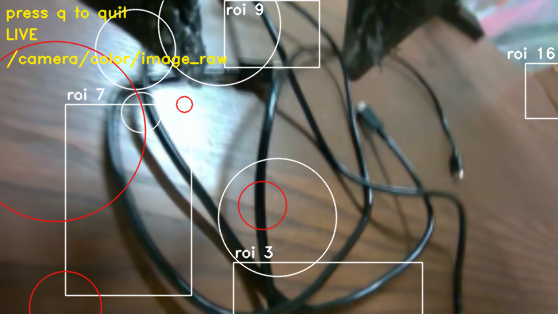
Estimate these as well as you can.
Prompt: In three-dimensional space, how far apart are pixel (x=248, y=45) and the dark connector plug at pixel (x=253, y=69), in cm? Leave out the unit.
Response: 3.1

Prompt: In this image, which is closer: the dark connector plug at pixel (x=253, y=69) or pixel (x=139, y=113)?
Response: pixel (x=139, y=113)

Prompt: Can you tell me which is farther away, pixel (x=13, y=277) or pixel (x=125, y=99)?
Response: pixel (x=125, y=99)

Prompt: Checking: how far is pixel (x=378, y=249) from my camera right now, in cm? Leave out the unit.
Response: 17.3

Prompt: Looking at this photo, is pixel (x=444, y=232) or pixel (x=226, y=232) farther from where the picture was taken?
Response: pixel (x=444, y=232)

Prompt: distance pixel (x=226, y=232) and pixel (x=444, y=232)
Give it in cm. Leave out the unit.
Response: 17.8

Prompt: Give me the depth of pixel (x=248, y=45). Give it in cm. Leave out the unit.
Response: 19.2

